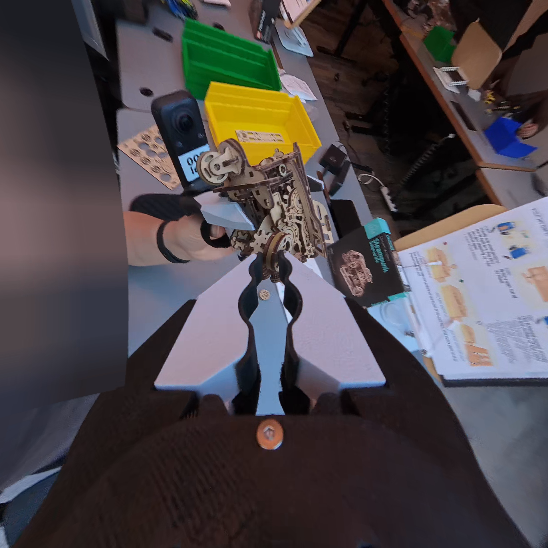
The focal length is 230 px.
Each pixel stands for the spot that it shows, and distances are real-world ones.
As the crow flies, point <343, 330> to point <148, 4> is 1.192 m.
Seen from the camera, point <343, 330> lies further off than point <66, 478> by about 0.034 m.
Relative to the camera, point <148, 4> sits at a depth of 0.744 m.
The vector from point <160, 114> to point <66, 478> has a length of 0.266 m.
The distance of point <296, 378> from point <164, 463> is about 0.040 m.
Weighing point <513, 359> against point <296, 378> for camera distance, the nearer is point <296, 378>.
